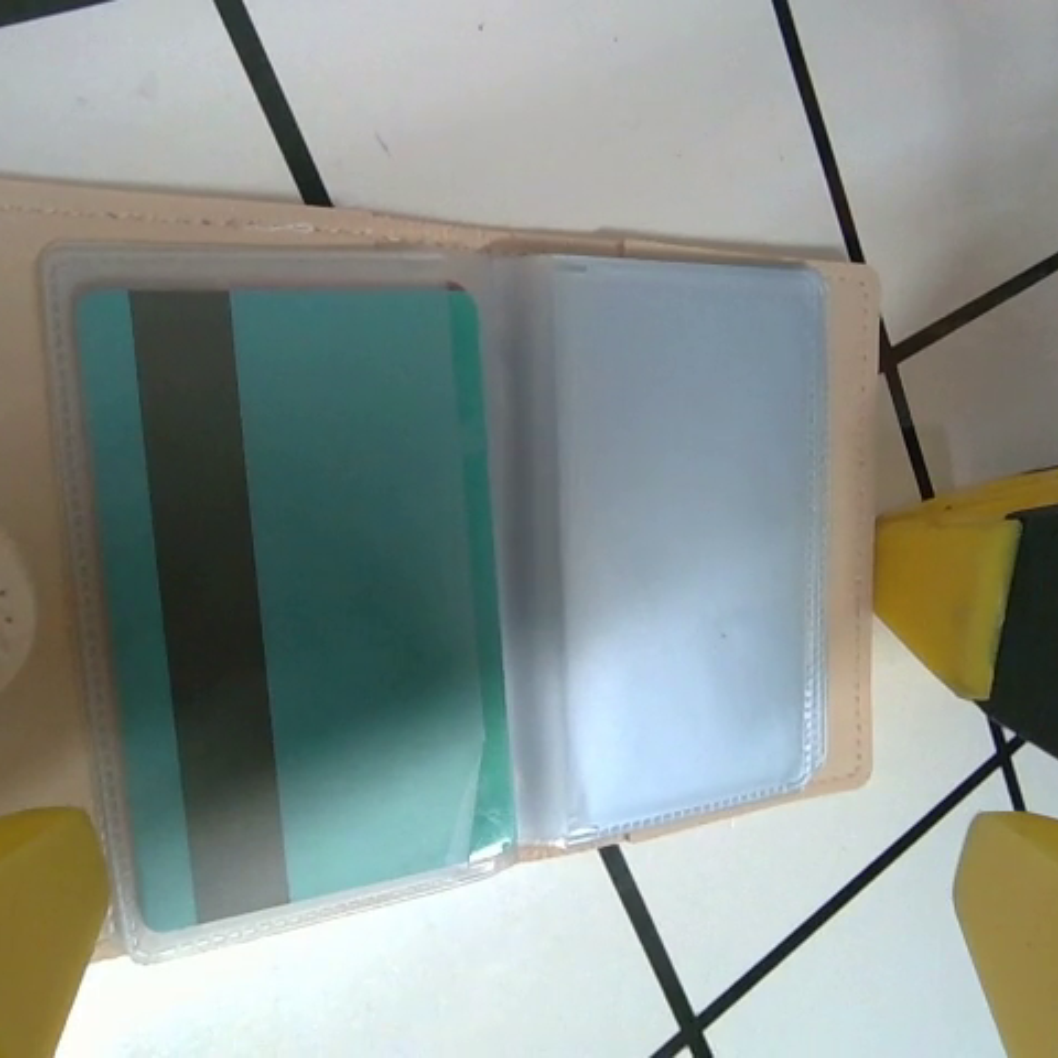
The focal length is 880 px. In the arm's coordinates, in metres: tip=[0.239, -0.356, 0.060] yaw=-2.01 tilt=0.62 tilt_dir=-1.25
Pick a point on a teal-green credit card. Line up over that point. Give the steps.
Teal-green credit card: pixel (289, 439)
Spot straight below the gripper: (400, 750)
Gap right in the image ≈ -0.016 m
Gap up in the image ≈ 0.046 m
Image right, in the arm's axes = (cos(yaw), sin(yaw)) = (cos(-2.01), sin(-2.01)) = (-0.425, -0.905)
Image up, in the arm's axes = (-sin(yaw), cos(yaw)) = (0.905, -0.425)
Move = gap right · image right + gap up · image up = -0.016 · (-0.425, -0.905) + 0.046 · (0.905, -0.425) = (0.048, -0.005) m
New position = tip + move = (0.239, -0.356) + (0.048, -0.005) = (0.287, -0.361) m
Distance to move = √(0.048² + (-0.005)²) = 0.048 m
Lined up before the move (within 0.02 m)? 0.048 ≥ 0.02, so no
